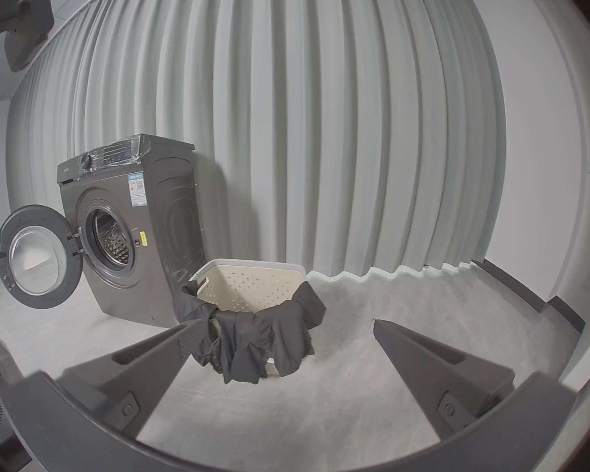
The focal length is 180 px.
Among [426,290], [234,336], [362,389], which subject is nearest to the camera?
[234,336]

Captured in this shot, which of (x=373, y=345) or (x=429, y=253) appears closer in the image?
(x=373, y=345)

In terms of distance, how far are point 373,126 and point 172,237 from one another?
3.668 feet

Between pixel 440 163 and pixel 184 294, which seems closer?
pixel 184 294

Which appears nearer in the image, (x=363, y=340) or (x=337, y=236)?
(x=363, y=340)

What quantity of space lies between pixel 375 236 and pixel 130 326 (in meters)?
1.488

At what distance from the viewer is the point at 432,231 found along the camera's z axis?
104.9cm

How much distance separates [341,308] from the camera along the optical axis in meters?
0.927

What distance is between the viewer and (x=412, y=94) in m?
0.747

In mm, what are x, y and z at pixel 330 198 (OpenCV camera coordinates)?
(200, -209, 1002)

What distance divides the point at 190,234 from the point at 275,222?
0.467 meters

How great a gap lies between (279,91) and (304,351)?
1.117 metres

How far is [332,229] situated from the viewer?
105.3 centimetres

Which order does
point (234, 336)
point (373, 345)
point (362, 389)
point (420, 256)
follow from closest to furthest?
point (234, 336) < point (362, 389) < point (373, 345) < point (420, 256)

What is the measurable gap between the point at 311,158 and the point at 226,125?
489mm

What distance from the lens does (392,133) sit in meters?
0.895

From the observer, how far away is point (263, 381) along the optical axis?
0.548 m

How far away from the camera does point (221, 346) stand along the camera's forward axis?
45.6 cm

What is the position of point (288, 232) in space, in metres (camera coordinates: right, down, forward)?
(-0.041, -0.019, 1.101)

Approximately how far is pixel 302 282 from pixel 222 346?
12.87 inches

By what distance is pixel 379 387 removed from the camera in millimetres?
510

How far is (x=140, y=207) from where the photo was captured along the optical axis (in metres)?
0.489

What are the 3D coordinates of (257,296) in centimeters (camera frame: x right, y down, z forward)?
(-15.5, 25.5, 72.9)
